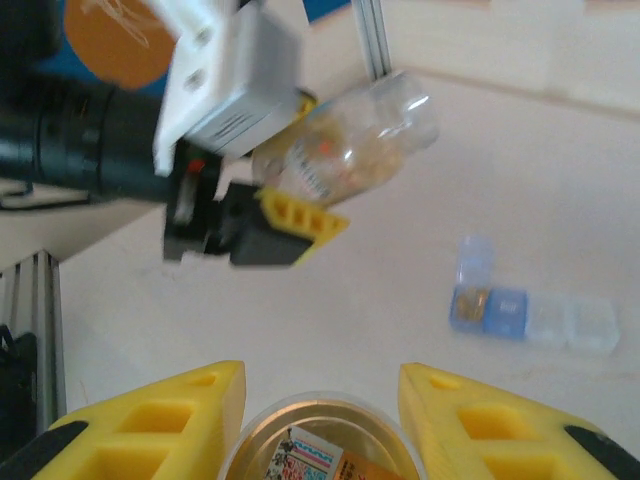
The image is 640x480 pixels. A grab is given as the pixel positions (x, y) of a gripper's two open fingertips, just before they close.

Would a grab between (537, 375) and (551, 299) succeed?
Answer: No

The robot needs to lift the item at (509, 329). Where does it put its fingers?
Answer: [[471, 361], [509, 281]]

